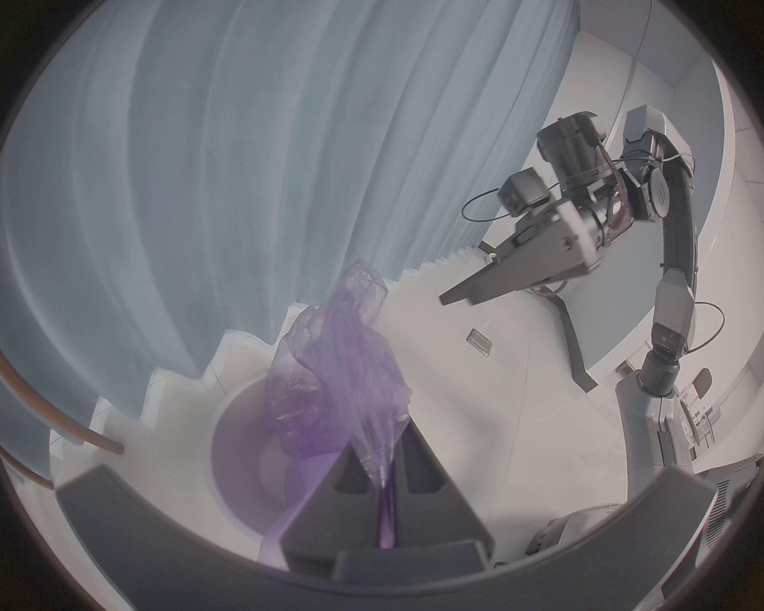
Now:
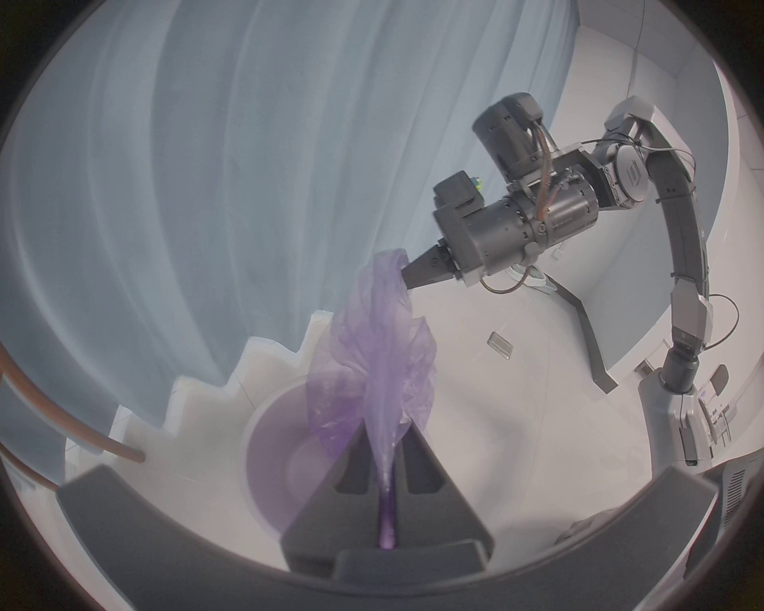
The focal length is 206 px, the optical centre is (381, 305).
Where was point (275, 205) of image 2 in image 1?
[248, 198]
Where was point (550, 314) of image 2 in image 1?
[532, 312]
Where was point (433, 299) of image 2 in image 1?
[414, 295]
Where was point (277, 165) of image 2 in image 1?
[250, 157]
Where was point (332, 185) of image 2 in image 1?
[308, 177]
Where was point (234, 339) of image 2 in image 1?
[210, 331]
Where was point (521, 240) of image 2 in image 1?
moved
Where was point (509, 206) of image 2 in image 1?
moved
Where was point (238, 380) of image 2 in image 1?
[215, 373]
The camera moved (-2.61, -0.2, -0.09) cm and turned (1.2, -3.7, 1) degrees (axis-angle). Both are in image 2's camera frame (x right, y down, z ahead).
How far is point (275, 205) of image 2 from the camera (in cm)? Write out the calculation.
In image 1: (248, 198)
Lens distortion: too large to triangulate
Estimated depth ≈ 26.3 cm
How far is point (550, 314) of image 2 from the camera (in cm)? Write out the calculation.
In image 1: (532, 312)
Lens distortion: too large to triangulate
Estimated depth ≈ 115.6 cm
